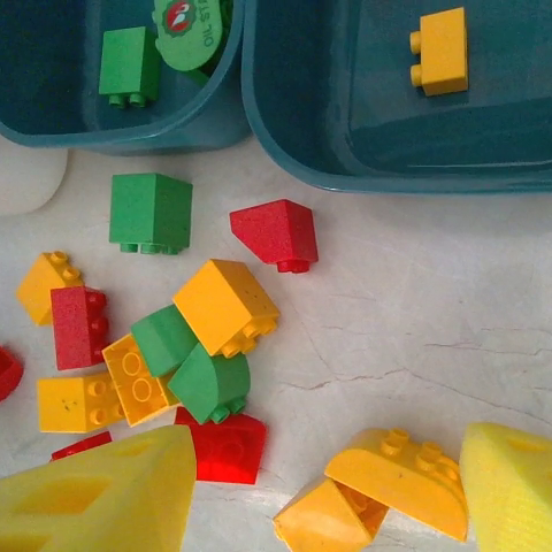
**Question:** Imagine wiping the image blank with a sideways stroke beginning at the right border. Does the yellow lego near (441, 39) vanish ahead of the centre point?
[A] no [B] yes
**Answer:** B

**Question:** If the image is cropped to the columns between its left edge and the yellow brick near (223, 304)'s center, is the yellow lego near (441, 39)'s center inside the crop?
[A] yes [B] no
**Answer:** B

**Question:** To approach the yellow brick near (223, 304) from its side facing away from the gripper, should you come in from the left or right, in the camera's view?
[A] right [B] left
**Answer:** B

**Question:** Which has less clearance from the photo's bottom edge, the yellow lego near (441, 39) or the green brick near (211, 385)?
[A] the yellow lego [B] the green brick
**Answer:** B

